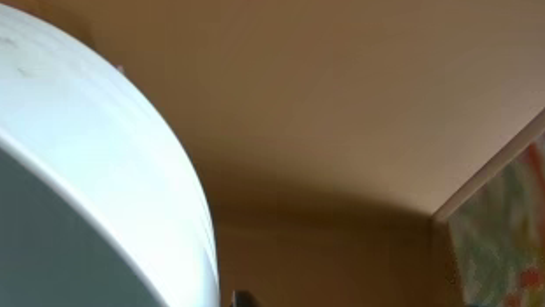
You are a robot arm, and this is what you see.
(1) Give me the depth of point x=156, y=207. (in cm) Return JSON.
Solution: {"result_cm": 8.7}
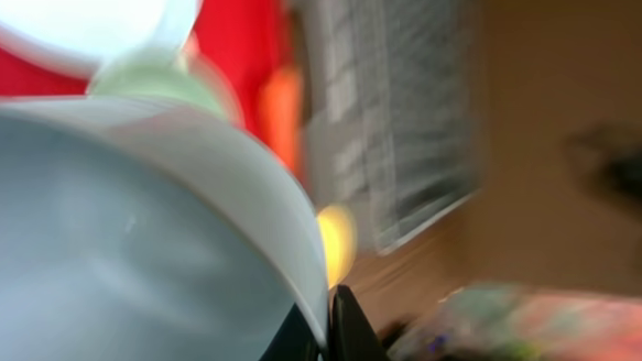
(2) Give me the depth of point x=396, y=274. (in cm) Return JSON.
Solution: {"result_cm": 59.0}
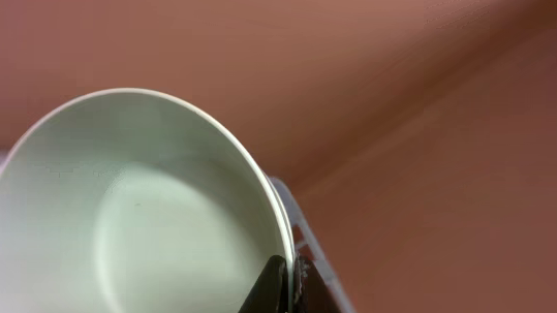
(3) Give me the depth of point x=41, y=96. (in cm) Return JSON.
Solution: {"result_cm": 23.5}
